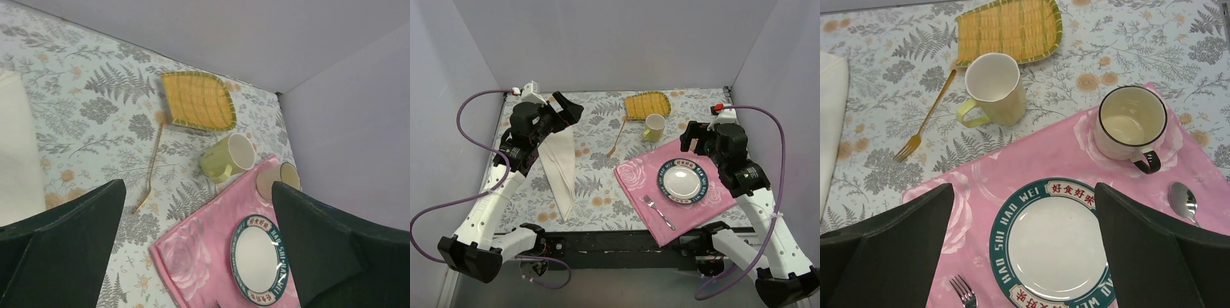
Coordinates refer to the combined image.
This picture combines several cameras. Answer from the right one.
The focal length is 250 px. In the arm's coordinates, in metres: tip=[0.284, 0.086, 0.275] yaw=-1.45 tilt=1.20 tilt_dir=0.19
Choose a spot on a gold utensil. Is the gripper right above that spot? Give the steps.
Gold utensil: at (925, 119)
Where the gripper would land: (1052, 222)
Error right in the image ≈ -0.235 m
Error up in the image ≈ 0.193 m
Image right, in the arm's axes = (cos(yaw), sin(yaw)) = (cos(-1.45), sin(-1.45)) = (0.121, -0.993)
Image up, in the arm's axes = (-sin(yaw), cos(yaw)) = (0.993, 0.121)
Move = error right * image right + error up * image up = -0.235 * (0.121, -0.993) + 0.193 * (0.993, 0.121) = (0.163, 0.257) m
Target = tip + move = (0.284, 0.086) + (0.163, 0.257) = (0.447, 0.343) m
Distance to move = sqrt(0.163^2 + 0.257^2) = 0.304 m
Lined up (within 0.02 m)? 0.304 >= 0.02, so no
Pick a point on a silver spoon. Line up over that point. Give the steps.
Silver spoon: at (1184, 202)
Where the gripper would land: (1052, 222)
Error right in the image ≈ 0.195 m
Error up in the image ≈ 0.026 m
Image right, in the arm's axes = (cos(yaw), sin(yaw)) = (cos(-1.45), sin(-1.45)) = (0.121, -0.993)
Image up, in the arm's axes = (-sin(yaw), cos(yaw)) = (0.993, 0.121)
Move = error right * image right + error up * image up = 0.195 * (0.121, -0.993) + 0.026 * (0.993, 0.121) = (0.049, -0.190) m
Target = tip + move = (0.284, 0.086) + (0.049, -0.190) = (0.333, -0.104) m
Distance to move = sqrt(0.049^2 + (-0.190)^2) = 0.196 m
Already lined up (within 0.02 m)? 0.196 >= 0.02, so no
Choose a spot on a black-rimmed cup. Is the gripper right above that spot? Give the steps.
Black-rimmed cup: at (1132, 122)
Where the gripper would land: (1052, 222)
Error right in the image ≈ 0.136 m
Error up in the image ≈ 0.155 m
Image right, in the arm's axes = (cos(yaw), sin(yaw)) = (cos(-1.45), sin(-1.45)) = (0.121, -0.993)
Image up, in the arm's axes = (-sin(yaw), cos(yaw)) = (0.993, 0.121)
Move = error right * image right + error up * image up = 0.136 * (0.121, -0.993) + 0.155 * (0.993, 0.121) = (0.170, -0.116) m
Target = tip + move = (0.284, 0.086) + (0.170, -0.116) = (0.454, -0.030) m
Distance to move = sqrt(0.170^2 + (-0.116)^2) = 0.206 m
Lined up (within 0.02 m)? 0.206 >= 0.02, so no
